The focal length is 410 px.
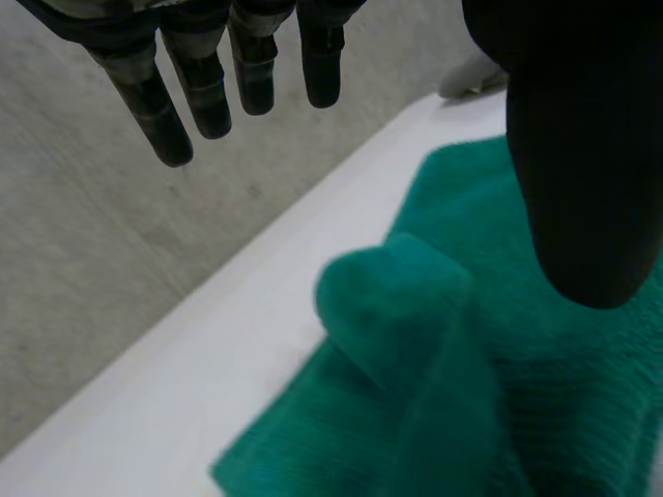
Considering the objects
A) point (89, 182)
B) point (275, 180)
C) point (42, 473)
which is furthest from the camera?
point (275, 180)

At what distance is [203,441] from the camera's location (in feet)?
0.93

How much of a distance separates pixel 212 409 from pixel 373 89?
771 mm

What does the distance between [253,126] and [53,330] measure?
0.46 meters

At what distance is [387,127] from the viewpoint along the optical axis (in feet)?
2.81

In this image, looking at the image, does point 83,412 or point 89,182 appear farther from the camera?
point 89,182

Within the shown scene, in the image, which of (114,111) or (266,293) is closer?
(266,293)

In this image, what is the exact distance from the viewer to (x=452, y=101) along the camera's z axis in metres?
0.68

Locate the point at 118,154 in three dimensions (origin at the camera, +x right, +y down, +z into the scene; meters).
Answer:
(-0.332, -0.151, 0.628)

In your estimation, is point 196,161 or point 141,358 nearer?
point 141,358

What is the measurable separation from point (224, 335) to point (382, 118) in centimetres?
65.6

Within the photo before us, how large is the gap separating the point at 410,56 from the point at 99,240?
2.522 feet

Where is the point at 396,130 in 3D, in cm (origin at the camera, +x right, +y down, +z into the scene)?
(12.2, -23.1, 77.6)

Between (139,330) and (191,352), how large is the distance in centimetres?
25.4

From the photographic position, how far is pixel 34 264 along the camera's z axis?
57.1 cm

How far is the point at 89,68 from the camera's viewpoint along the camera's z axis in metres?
0.61

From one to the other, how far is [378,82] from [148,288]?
2.091 feet

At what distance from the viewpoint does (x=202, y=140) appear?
2.278 ft

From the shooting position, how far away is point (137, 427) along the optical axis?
36.6 cm

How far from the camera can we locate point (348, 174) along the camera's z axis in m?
0.70

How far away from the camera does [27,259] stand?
567mm

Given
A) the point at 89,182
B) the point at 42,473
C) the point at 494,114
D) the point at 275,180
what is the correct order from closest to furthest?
the point at 42,473, the point at 494,114, the point at 89,182, the point at 275,180

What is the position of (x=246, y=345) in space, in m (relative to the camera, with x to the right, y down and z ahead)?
(-0.079, 0.085, 0.370)
